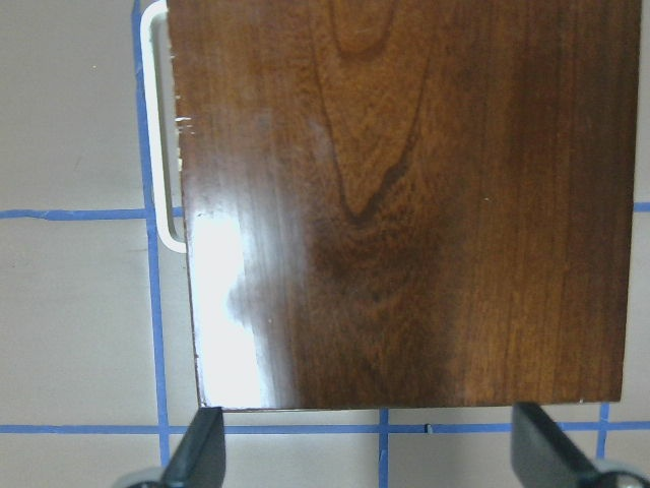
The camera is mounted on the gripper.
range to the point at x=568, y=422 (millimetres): 516
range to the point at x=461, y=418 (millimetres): 515
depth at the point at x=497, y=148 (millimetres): 266
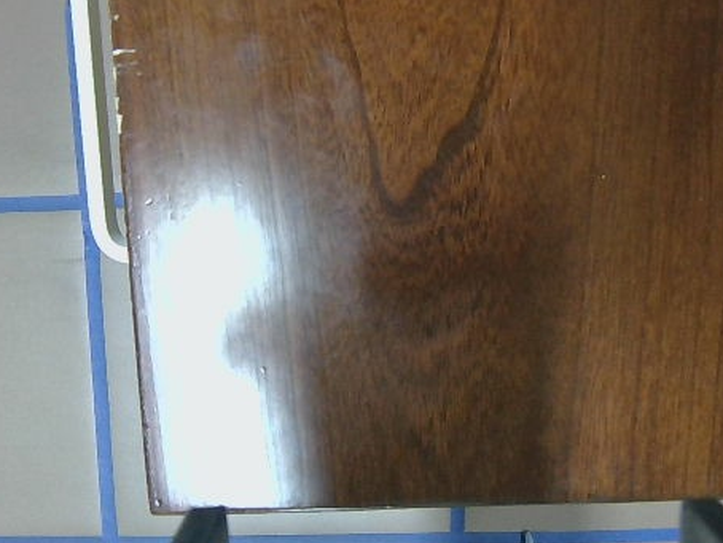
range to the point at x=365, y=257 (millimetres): 273
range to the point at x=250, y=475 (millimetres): 287
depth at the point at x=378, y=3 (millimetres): 257
